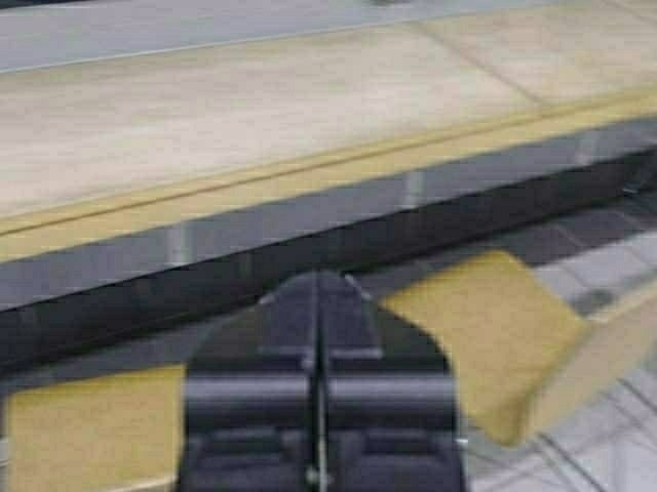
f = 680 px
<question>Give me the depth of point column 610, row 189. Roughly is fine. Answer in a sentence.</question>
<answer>Measured from the camera, point column 610, row 189 is 8 feet away.</answer>
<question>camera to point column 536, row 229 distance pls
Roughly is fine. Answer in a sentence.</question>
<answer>Seen from the camera, point column 536, row 229 lies at a depth of 7 feet.</answer>
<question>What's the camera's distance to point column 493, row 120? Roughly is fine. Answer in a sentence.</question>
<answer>In this image, the depth of point column 493, row 120 is roughly 4 feet.</answer>
